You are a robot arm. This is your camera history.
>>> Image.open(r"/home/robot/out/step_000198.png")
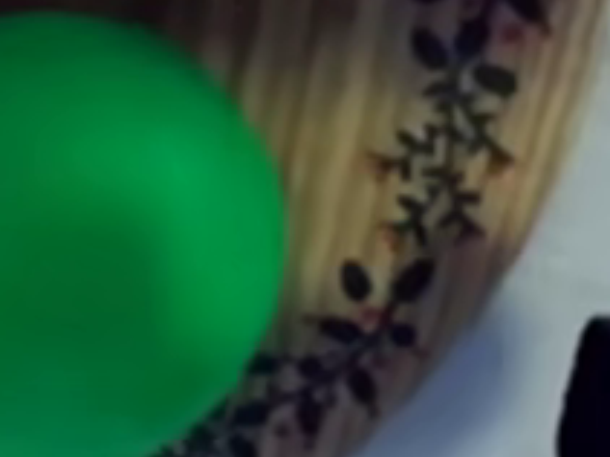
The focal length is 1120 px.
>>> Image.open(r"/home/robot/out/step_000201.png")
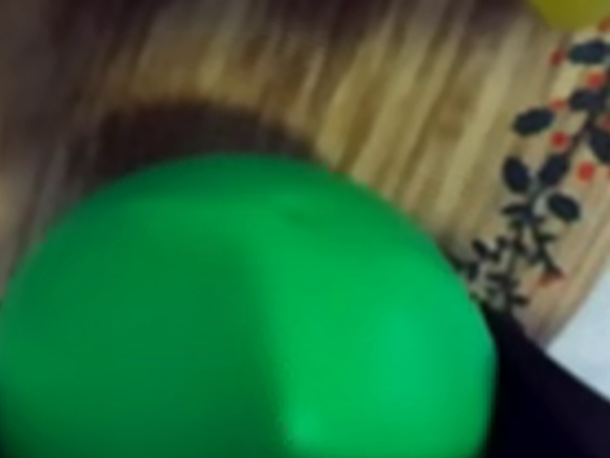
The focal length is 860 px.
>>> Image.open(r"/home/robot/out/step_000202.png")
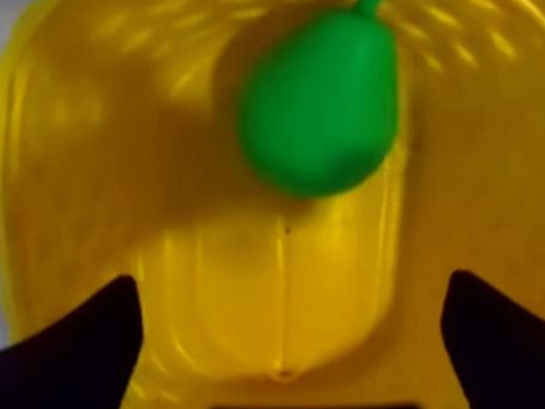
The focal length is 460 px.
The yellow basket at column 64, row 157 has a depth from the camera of 14 cm.
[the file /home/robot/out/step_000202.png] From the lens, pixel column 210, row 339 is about 24 cm away.
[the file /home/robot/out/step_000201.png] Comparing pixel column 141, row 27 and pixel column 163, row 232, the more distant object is pixel column 141, row 27.
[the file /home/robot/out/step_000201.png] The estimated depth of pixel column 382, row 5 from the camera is 15 cm.
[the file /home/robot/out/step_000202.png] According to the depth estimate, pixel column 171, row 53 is 17 cm from the camera.
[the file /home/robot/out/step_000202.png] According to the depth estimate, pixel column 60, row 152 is 14 cm from the camera.
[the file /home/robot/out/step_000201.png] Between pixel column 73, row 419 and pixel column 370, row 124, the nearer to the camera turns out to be pixel column 73, row 419.
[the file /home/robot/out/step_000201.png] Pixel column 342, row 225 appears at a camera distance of 10 cm.
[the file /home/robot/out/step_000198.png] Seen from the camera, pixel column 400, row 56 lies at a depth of 19 cm.
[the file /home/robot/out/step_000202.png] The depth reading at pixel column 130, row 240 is 20 cm.
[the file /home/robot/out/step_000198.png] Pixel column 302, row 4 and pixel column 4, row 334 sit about 8 cm from each other.
